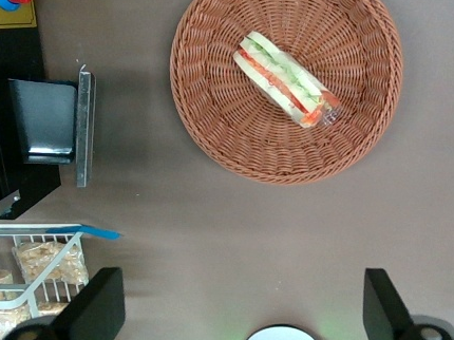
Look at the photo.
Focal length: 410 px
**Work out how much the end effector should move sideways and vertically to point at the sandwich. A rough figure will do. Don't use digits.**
Two centimetres to the right, then seven centimetres up.

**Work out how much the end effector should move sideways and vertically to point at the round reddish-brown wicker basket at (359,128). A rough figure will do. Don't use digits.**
Thirteen centimetres to the right, then one centimetre up.

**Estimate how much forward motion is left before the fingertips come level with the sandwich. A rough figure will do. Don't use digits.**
Thirty-three centimetres.

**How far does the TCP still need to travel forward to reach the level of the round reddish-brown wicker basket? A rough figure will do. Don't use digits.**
Forty centimetres.

